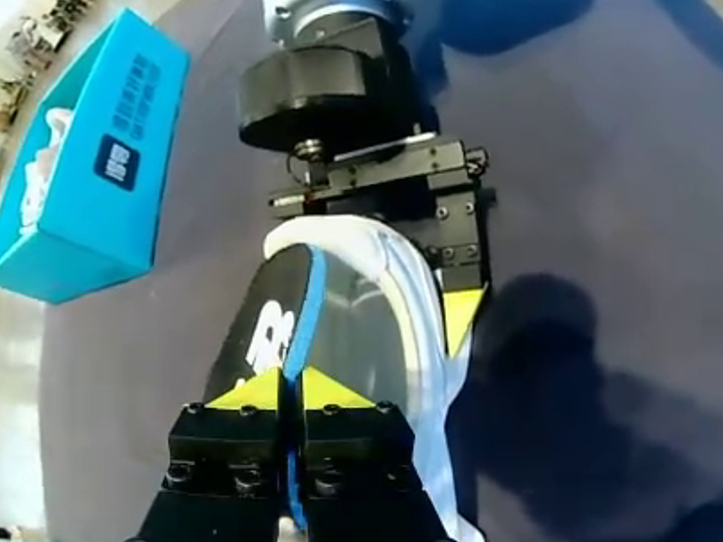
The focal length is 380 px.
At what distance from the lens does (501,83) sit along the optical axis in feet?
0.828

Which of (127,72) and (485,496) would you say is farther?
(127,72)

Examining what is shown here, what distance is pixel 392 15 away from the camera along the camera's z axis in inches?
7.27

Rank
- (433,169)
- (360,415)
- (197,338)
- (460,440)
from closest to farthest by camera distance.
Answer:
(360,415) < (433,169) < (460,440) < (197,338)

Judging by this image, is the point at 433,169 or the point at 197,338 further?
the point at 197,338

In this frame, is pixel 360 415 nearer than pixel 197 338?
Yes

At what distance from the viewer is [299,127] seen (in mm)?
151

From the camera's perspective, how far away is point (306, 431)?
8.2 centimetres

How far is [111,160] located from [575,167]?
1.413ft

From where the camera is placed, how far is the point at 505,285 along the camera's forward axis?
222 mm

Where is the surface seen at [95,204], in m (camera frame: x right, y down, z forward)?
(-0.263, -0.061, 0.306)

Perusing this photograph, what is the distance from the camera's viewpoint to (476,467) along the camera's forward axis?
198 mm

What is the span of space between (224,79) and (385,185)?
0.345 metres

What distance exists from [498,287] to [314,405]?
0.162 meters

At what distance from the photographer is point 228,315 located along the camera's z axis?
0.305 m

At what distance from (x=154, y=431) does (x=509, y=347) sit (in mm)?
315

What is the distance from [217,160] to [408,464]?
369mm

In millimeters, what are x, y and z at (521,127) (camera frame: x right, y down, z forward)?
(118, -96, 239)

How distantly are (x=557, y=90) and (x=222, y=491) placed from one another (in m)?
0.299

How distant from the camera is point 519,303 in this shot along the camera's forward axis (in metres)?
0.215

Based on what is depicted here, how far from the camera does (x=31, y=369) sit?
2.194 m

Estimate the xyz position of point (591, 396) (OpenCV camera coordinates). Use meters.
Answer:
(0.135, 0.075, 0.182)

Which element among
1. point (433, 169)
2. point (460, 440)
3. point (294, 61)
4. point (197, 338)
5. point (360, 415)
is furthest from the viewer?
point (197, 338)
